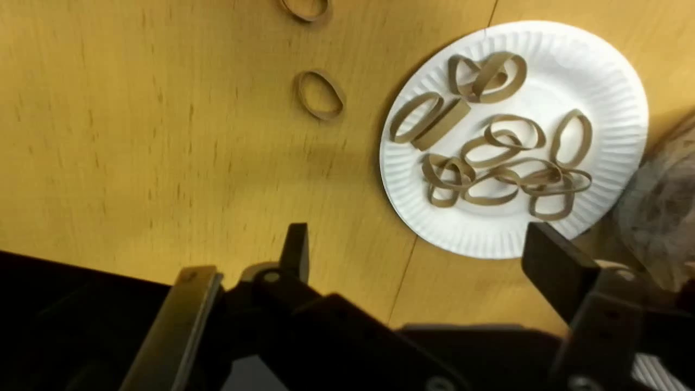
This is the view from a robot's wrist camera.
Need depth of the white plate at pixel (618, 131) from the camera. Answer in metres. I'd estimate 0.345 metres.
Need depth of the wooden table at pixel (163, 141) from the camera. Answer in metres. I'd estimate 0.408 metres.
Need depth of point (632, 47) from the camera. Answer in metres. I'd estimate 0.318 metres.
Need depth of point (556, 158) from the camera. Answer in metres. I'd estimate 0.367 metres.
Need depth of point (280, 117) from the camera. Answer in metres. I'd estimate 0.382 metres.
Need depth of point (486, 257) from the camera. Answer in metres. I'd estimate 0.431 metres.
